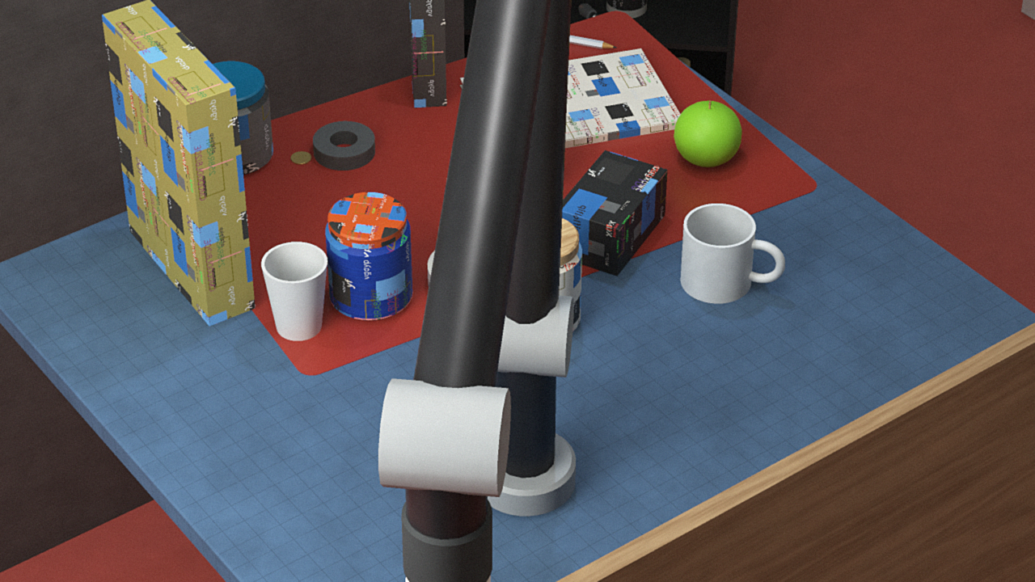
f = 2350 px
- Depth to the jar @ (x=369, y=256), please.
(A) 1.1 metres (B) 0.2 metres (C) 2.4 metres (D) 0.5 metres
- C
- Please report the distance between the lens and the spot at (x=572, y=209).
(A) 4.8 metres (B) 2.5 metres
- B
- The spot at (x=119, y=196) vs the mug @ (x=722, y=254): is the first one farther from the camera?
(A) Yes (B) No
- A
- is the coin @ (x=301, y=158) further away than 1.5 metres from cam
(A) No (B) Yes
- B
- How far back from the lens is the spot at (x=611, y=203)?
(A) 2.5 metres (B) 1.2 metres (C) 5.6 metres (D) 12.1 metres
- A
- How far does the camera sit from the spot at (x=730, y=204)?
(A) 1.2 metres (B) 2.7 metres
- B
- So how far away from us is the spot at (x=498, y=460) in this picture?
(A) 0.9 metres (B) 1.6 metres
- B
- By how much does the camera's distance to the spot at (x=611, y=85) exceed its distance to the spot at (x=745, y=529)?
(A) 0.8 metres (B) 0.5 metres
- A
